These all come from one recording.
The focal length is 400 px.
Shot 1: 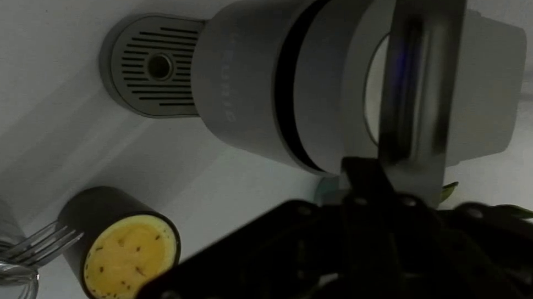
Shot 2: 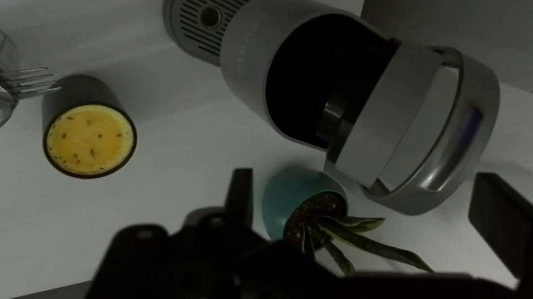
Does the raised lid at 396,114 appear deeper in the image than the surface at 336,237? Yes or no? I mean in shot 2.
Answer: No.
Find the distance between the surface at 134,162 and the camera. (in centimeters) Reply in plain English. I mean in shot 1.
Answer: The z-distance from the camera to the surface at 134,162 is 46.1cm.
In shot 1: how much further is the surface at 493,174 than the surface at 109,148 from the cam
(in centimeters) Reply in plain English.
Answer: Taking the surface at 109,148 as the reference, the surface at 493,174 is farther away by 29.0cm.
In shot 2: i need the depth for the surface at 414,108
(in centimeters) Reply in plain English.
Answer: The z-distance from the camera to the surface at 414,108 is 22.9cm.
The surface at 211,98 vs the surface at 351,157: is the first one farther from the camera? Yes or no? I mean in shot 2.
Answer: Yes.
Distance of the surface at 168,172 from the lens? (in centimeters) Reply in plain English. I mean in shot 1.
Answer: Along the camera's viewing axis, the surface at 168,172 is 48.8cm out.
